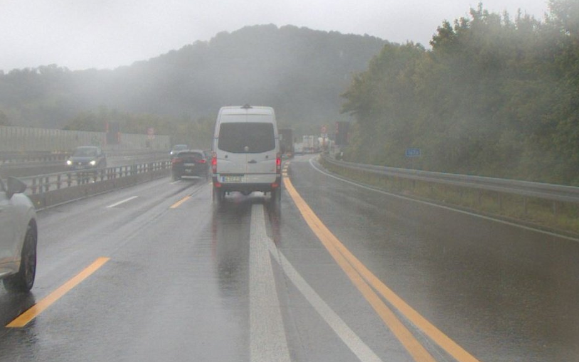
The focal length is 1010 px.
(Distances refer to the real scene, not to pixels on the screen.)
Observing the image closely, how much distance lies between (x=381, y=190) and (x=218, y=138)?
1082 cm

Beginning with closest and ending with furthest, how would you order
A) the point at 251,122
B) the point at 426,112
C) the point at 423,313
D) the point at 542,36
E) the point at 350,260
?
1. the point at 423,313
2. the point at 350,260
3. the point at 251,122
4. the point at 542,36
5. the point at 426,112

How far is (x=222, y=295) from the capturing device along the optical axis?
27.8m

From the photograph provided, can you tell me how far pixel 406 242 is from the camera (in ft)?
122

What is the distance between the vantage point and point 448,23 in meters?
44.9

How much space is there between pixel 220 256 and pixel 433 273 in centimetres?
1163

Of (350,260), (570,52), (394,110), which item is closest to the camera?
(350,260)

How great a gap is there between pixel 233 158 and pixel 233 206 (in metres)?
1.25

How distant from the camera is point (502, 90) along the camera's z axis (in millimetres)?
37732

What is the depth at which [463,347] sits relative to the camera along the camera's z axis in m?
7.80

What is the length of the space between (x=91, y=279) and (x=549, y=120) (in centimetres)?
2445

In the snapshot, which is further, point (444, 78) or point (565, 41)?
point (444, 78)

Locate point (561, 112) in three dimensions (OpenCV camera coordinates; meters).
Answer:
(8.50, -2.05, 31.92)

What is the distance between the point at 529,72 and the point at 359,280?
91.0 ft

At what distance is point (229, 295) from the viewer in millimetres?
27853

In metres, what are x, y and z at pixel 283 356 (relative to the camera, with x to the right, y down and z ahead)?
(-0.05, 1.20, 7.32)

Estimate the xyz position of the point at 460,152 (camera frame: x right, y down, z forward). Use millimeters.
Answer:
(7501, -1213, 44801)

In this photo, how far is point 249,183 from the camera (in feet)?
91.4

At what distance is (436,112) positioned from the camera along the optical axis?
50.3m

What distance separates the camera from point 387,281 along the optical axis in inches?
465

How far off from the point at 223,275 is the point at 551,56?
1351cm

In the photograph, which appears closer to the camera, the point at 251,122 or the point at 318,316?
the point at 318,316

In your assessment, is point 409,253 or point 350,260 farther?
point 409,253
